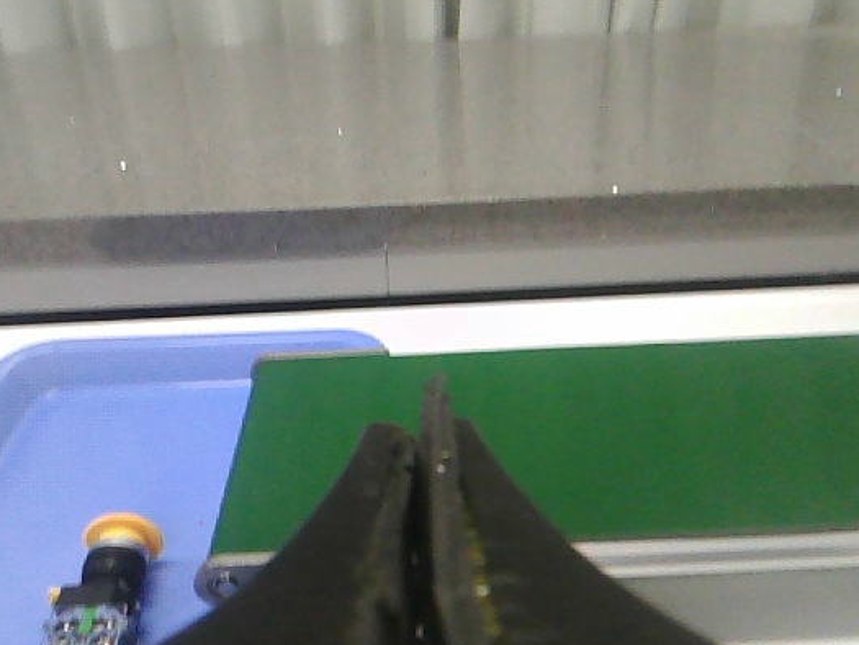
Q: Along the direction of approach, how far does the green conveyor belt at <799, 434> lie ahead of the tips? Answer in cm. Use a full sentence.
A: The approach-axis offset between the TCP and the green conveyor belt at <799, 434> is 24.7 centimetres.
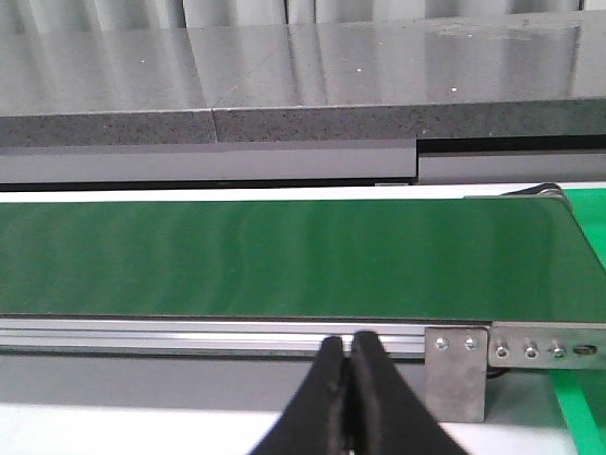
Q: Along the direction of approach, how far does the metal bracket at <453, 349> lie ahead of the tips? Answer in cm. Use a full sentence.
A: The approach-axis offset between the TCP and the metal bracket at <453, 349> is 14.7 centimetres.
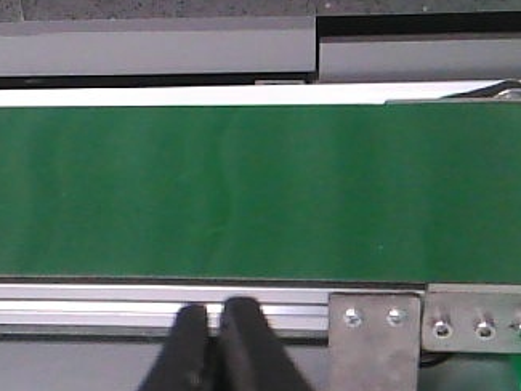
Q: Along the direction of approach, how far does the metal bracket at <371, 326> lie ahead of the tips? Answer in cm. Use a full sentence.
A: The approach-axis offset between the TCP and the metal bracket at <371, 326> is 14.7 centimetres.
